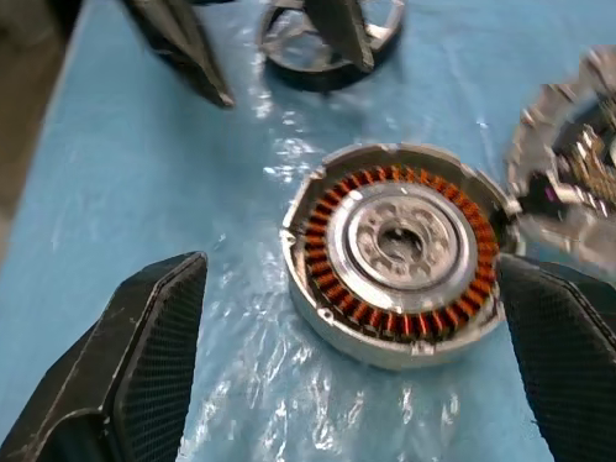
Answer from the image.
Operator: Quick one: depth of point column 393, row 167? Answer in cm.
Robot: Around 21.3 cm
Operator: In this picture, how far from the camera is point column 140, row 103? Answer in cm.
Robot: Around 26.3 cm
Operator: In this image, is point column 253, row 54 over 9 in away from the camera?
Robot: Yes
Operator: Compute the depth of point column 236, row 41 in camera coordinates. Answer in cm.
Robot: Around 29.0 cm
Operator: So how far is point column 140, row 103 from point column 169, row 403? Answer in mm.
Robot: Around 221 mm
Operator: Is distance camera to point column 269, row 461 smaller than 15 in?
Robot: Yes
